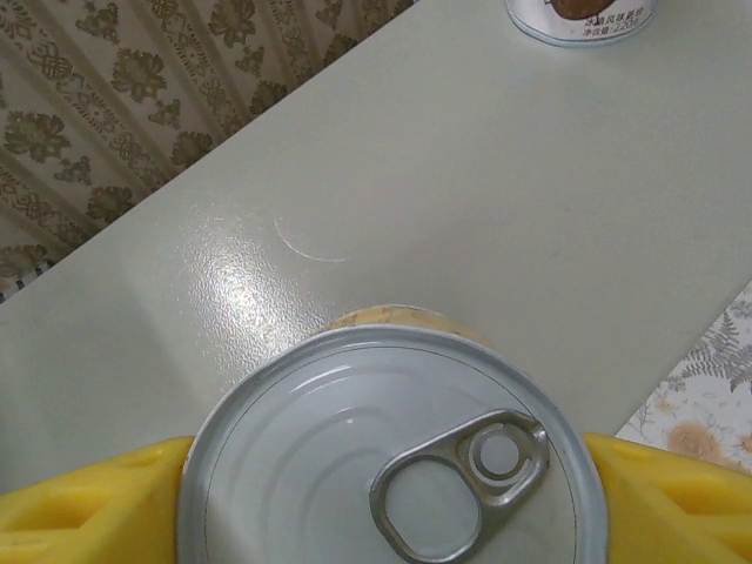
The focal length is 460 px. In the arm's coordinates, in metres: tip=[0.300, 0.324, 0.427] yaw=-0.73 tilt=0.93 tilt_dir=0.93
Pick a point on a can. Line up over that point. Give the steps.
Can: at (557, 22)
Spot straight below the gripper: (385, 456)
Error right in the picture ≈ 0.082 m
Error up in the picture ≈ 0.197 m
Picture right, in the arm's axes = (cos(yaw), sin(yaw)) = (cos(-0.73), sin(-0.73)) = (0.745, -0.667)
Picture up, in the arm's axes = (-sin(yaw), cos(yaw)) = (0.667, 0.745)
Move = error right × picture right + error up × picture up = 0.082 × (0.745, -0.667) + 0.197 × (0.667, 0.745) = (0.192, 0.092) m
Goal = tip + move = (0.300, 0.324) + (0.192, 0.092) = (0.492, 0.416) m
Length of the move = √(0.192² + 0.092²) = 0.213 m
Lined up to begin with (within 0.02 m)? 0.213 ≥ 0.02, so no
